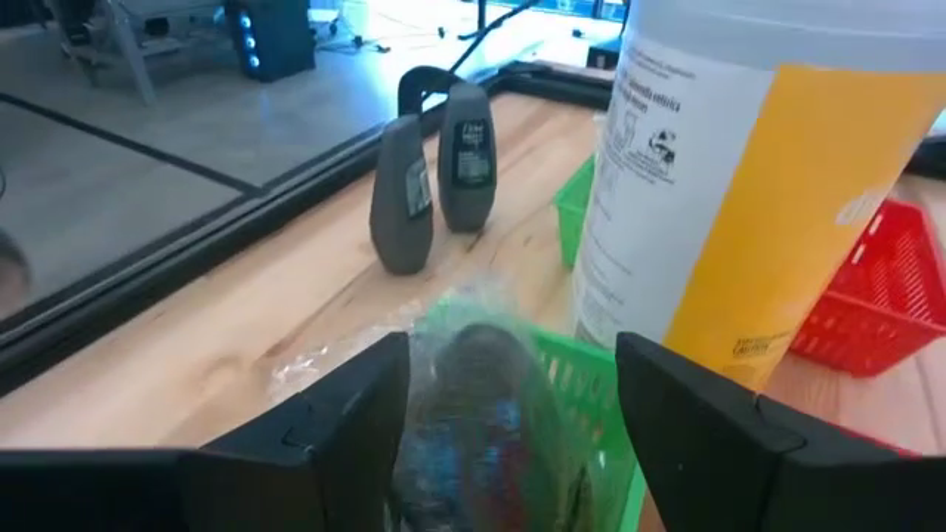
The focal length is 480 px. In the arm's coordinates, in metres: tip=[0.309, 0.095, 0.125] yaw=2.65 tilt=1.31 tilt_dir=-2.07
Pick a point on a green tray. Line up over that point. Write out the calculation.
Green tray: at (572, 194)
Going straight down, the gripper lands at: (503, 514)
Offset right in the picture ≈ 0.062 m
Offset up in the picture ≈ 0.245 m
Picture right, in the arm's axes = (cos(yaw), sin(yaw)) = (cos(2.65), sin(2.65)) = (-0.882, 0.472)
Picture up, in the arm's axes = (-sin(yaw), cos(yaw)) = (-0.472, -0.882)
Move = offset right × picture right + offset up × picture up = 0.062 × (-0.882, 0.472) + 0.245 × (-0.472, -0.882) = (-0.170, -0.187) m
New position = tip + move = (0.309, 0.095) + (-0.170, -0.187) = (0.139, -0.092) m
Distance to move = √((-0.170)² + (-0.187)²) = 0.253 m
Lined up before moving (within 0.02 m)? 0.253 ≥ 0.02, so no
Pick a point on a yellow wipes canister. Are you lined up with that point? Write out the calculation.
Yellow wipes canister: at (779, 95)
Going straight down, the gripper lands at: (503, 514)
Offset right in the picture ≈ 0.077 m
Offset up in the picture ≈ 0.063 m
Picture right, in the arm's axes = (cos(yaw), sin(yaw)) = (cos(2.65), sin(2.65)) = (-0.882, 0.472)
Picture up, in the arm's axes = (-sin(yaw), cos(yaw)) = (-0.472, -0.882)
Move = offset right × picture right + offset up × picture up = 0.077 × (-0.882, 0.472) + 0.063 × (-0.472, -0.882) = (-0.098, -0.019) m
New position = tip + move = (0.309, 0.095) + (-0.098, -0.019) = (0.211, 0.076) m
Distance to move = √((-0.098)² + (-0.019)²) = 0.100 m
Lined up (within 0.02 m)? 0.100 ≥ 0.02, so no
